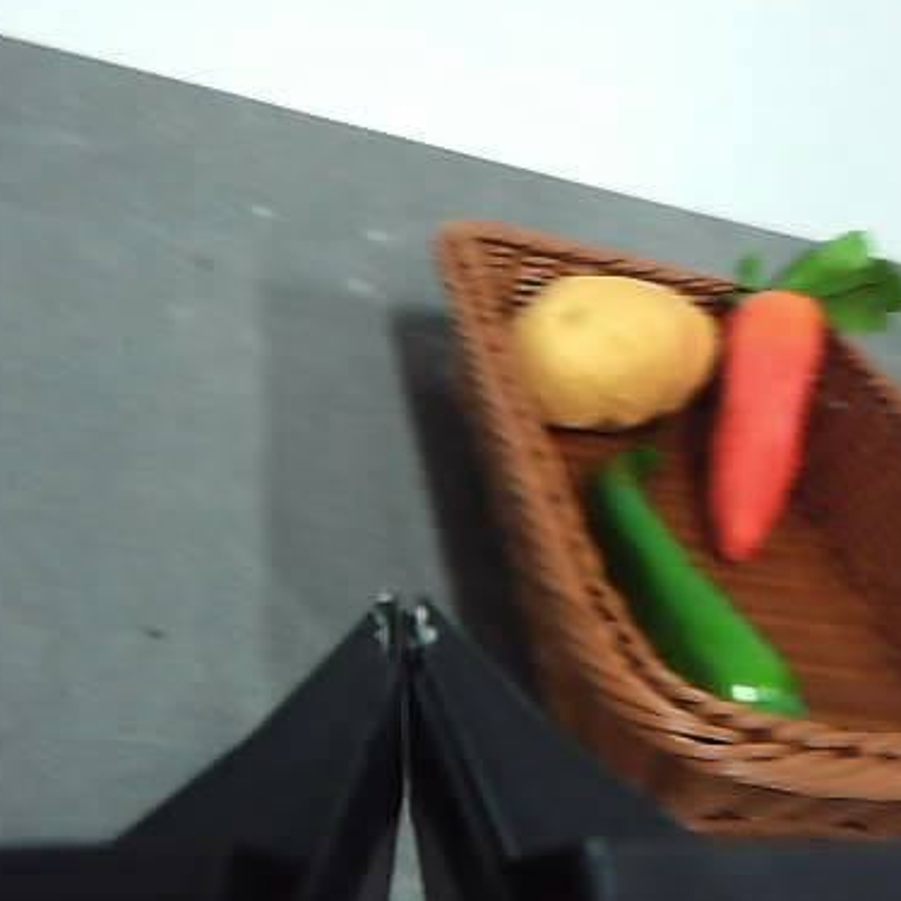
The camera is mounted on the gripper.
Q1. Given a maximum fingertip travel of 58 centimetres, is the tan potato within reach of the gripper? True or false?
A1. true

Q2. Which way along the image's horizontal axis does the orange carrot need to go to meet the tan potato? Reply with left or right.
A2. left

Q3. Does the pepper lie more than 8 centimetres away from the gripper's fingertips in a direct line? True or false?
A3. true

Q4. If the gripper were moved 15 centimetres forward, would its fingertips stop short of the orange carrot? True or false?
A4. true

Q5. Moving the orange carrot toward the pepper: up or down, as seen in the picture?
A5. down

